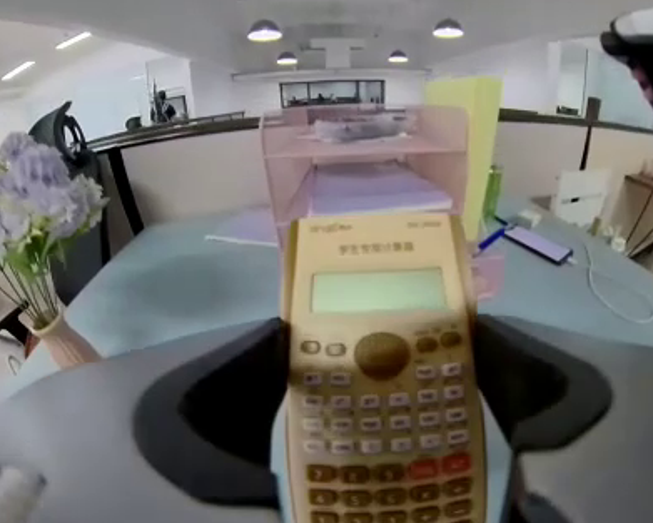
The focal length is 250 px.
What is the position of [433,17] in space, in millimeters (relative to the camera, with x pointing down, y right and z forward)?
(-5338, 2197, 3545)

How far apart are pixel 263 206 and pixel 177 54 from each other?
4591mm

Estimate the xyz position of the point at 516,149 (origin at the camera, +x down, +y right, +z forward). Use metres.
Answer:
(-0.382, 0.688, 0.685)

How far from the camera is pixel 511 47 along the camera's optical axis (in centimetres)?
279.3

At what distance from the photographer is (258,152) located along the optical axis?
682 mm

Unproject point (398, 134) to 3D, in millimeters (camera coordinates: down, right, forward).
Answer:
(-189, 105, 332)

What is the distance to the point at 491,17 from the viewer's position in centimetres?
254.7

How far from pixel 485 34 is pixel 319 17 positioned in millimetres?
3672

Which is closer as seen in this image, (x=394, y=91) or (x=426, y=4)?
(x=426, y=4)

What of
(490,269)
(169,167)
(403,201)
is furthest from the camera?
(169,167)

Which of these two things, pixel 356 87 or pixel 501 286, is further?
pixel 356 87

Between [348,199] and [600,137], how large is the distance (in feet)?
4.42

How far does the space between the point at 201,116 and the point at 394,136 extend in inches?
231.97

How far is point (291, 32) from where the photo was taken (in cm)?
455.2

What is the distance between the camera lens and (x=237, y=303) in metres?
0.44

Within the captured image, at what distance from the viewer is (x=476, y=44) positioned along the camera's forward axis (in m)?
3.39

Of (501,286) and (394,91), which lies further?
(394,91)

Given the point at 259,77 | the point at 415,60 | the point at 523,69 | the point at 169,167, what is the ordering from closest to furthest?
the point at 169,167
the point at 523,69
the point at 415,60
the point at 259,77

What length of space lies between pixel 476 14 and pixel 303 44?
420.9 centimetres

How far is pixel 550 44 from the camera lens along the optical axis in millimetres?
2058

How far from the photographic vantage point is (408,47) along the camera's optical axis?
4.91 m

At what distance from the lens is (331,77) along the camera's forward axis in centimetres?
582.4

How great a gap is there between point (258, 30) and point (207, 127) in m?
3.57
